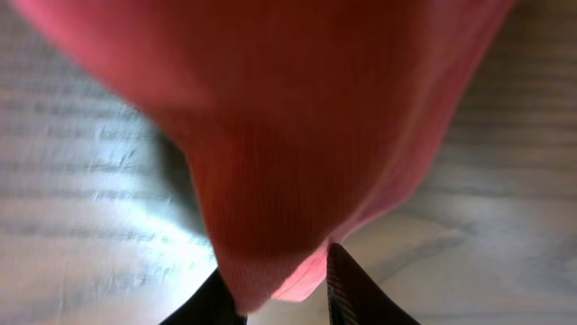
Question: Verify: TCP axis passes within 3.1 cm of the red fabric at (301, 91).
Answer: no

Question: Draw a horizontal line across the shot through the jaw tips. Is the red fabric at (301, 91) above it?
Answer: yes

